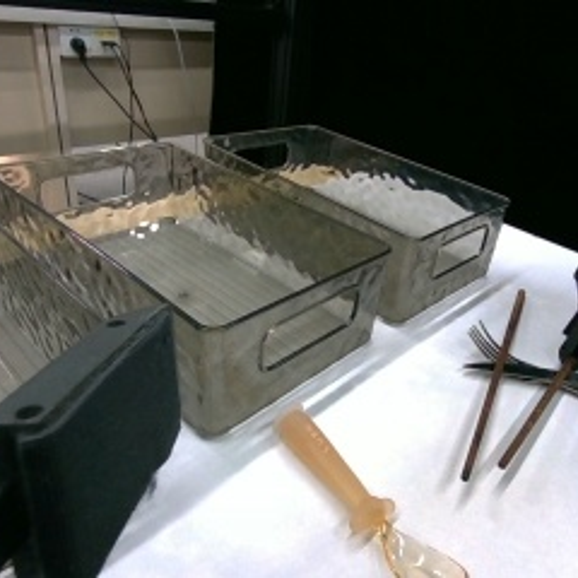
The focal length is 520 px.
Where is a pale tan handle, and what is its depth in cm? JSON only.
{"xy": [372, 511], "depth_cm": 25.3}
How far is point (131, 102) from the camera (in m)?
1.516
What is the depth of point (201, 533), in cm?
23.8
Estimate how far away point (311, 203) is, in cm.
42.1
